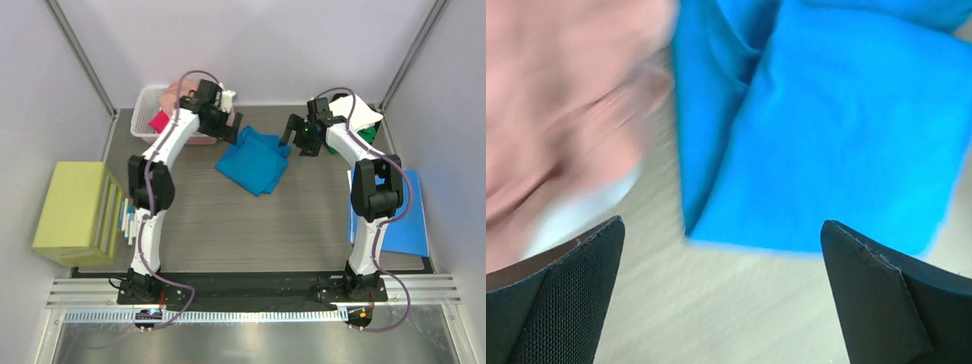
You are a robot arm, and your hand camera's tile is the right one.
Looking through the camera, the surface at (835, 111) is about 23.8 cm away.
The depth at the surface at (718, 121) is 24.0 cm.
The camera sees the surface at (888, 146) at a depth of 25.0 cm.
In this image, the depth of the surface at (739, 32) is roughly 22.5 cm.
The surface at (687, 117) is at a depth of 23.9 cm.
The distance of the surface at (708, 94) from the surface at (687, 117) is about 2.2 cm.
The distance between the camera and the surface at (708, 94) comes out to 23.2 cm.
